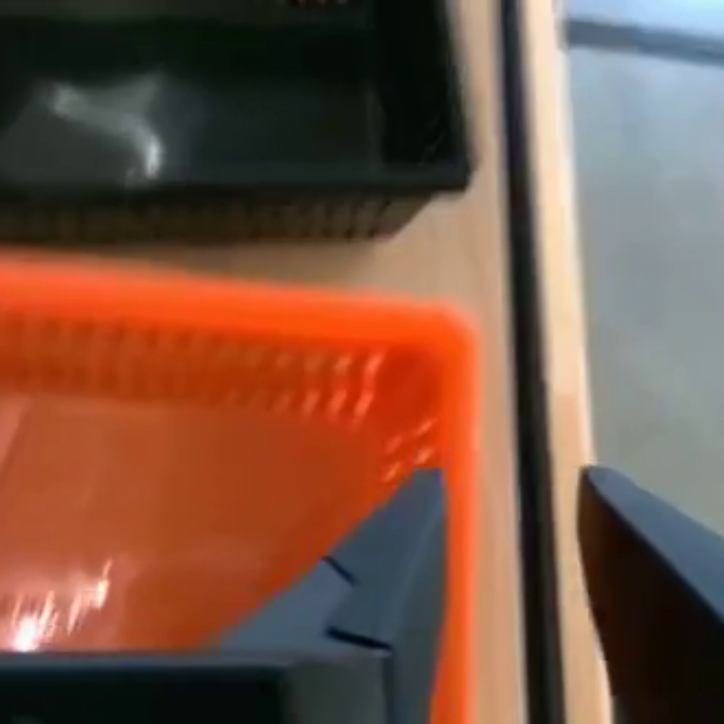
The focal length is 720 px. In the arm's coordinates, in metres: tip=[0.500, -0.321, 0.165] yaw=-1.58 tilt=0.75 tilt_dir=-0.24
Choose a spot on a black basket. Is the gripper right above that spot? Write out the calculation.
Black basket: pixel (31, 117)
Spot straight below the gripper: (406, 599)
Error right in the image ≈ -0.154 m
Error up in the image ≈ 0.174 m
Image right, in the arm's axes = (cos(yaw), sin(yaw)) = (cos(-1.58), sin(-1.58)) = (-0.009, -1.000)
Image up, in the arm's axes = (-sin(yaw), cos(yaw)) = (1.000, -0.009)
Move = error right × image right + error up × image up = -0.154 × (-0.009, -1.000) + 0.174 × (1.000, -0.009) = (0.175, 0.152) m
New position = tip + move = (0.500, -0.321) + (0.175, 0.152) = (0.675, -0.169) m
Distance to move = √(0.175² + 0.152²) = 0.232 m
Lined up (within 0.02 m)? 0.232 ≥ 0.02, so no
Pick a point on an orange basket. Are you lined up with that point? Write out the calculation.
Orange basket: pixel (84, 447)
Spot straight below the gripper: (406, 599)
Error right in the image ≈ -0.112 m
Error up in the image ≈ 0.046 m
Image right, in the arm's axes = (cos(yaw), sin(yaw)) = (cos(-1.58), sin(-1.58)) = (-0.009, -1.000)
Image up, in the arm's axes = (-sin(yaw), cos(yaw)) = (1.000, -0.009)
Move = error right × image right + error up × image up = -0.112 × (-0.009, -1.000) + 0.046 × (1.000, -0.009) = (0.047, 0.112) m
New position = tip + move = (0.500, -0.321) + (0.047, 0.112) = (0.547, -0.209) m
Distance to move = √(0.047² + 0.112²) = 0.121 m
Lined up (within 0.02 m)? 0.121 ≥ 0.02, so no
